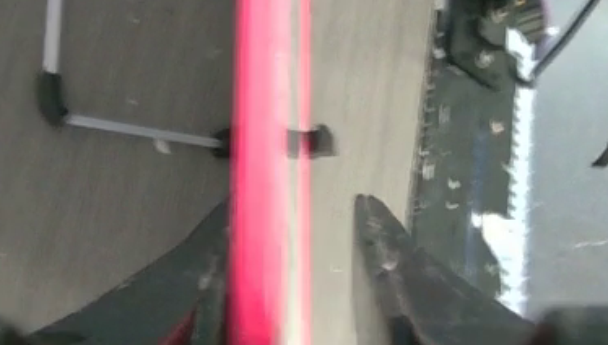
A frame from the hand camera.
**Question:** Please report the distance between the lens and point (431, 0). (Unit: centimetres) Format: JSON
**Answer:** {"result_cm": 54.4}

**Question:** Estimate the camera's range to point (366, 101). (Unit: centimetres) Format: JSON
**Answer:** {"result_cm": 47.9}

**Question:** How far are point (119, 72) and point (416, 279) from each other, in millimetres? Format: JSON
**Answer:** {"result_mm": 296}

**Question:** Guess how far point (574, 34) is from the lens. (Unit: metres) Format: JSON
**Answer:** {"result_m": 0.683}

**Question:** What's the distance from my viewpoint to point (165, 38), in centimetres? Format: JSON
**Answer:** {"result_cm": 38.1}

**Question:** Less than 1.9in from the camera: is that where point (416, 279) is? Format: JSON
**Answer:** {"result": false}

